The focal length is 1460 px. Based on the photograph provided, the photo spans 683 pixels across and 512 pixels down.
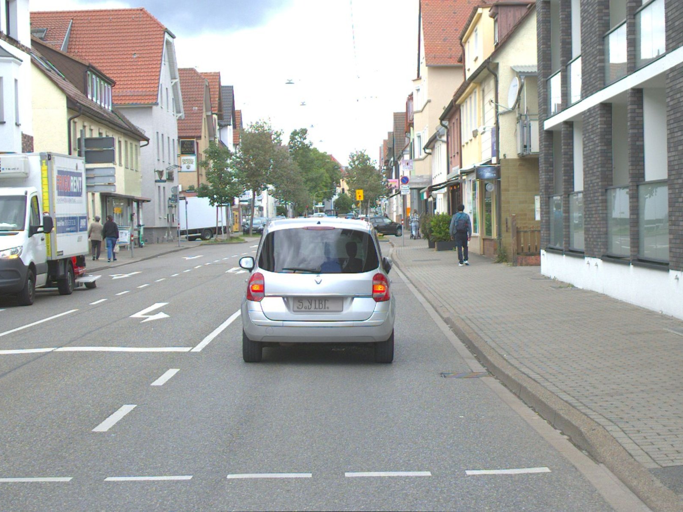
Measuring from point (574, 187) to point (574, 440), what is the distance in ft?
79.1

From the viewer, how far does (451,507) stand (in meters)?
7.76

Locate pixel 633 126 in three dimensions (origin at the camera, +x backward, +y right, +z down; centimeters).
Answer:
(-2614, 521, -230)

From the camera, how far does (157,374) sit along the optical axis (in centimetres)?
1468

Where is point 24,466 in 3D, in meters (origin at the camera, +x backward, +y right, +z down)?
(-9.28, -2.02, 1.33)

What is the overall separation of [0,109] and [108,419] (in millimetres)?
32667

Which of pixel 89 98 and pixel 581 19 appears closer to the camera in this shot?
pixel 581 19

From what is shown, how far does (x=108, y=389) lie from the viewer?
43.7 ft

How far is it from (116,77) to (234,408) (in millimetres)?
58449

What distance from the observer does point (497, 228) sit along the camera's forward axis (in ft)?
158

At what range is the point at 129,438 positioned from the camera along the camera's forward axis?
34.2 ft

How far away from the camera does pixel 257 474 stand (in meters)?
8.71

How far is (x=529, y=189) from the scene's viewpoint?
41972mm

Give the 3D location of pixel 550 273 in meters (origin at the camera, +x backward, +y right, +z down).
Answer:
(-33.85, 4.83, 0.39)

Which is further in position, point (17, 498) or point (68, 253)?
point (68, 253)

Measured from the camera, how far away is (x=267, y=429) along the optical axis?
10699mm

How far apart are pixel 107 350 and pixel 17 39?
99.0 ft

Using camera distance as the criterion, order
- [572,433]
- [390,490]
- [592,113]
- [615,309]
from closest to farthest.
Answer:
[390,490] < [572,433] < [615,309] < [592,113]

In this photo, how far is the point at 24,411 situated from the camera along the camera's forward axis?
11.8 meters

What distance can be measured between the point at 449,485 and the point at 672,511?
143 centimetres

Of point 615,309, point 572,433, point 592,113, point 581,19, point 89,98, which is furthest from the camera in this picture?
point 89,98

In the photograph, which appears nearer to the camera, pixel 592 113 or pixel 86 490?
pixel 86 490

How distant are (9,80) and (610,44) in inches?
898
